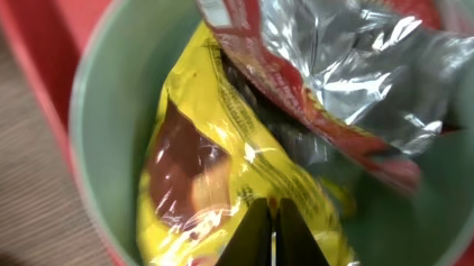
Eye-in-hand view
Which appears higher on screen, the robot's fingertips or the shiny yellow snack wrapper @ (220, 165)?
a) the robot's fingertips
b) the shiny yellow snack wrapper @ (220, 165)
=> b
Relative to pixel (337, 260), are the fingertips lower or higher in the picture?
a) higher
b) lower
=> a
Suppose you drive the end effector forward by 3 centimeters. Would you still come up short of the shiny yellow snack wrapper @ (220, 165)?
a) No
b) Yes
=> a
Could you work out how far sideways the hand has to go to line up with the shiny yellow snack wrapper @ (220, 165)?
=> 0.015 meters to the left
